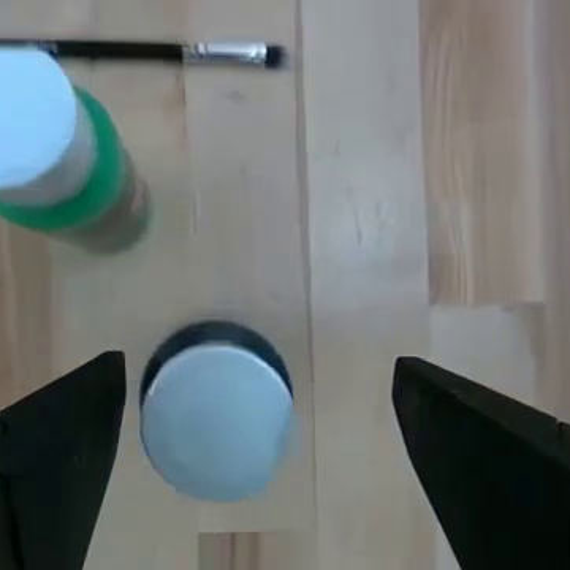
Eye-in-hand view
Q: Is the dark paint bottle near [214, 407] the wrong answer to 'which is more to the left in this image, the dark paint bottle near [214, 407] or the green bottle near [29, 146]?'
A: yes
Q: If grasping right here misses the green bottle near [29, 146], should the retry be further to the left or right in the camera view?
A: left
